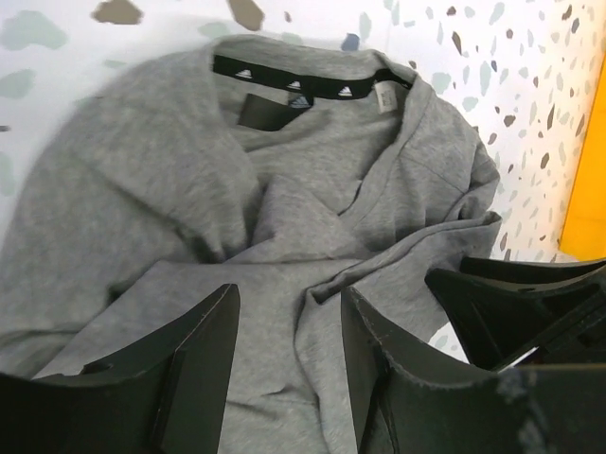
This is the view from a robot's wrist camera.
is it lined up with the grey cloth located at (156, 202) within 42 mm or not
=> no
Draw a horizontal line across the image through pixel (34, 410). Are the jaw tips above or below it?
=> above
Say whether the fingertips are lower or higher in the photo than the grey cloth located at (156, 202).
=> lower
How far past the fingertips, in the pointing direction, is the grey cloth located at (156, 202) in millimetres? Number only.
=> 42
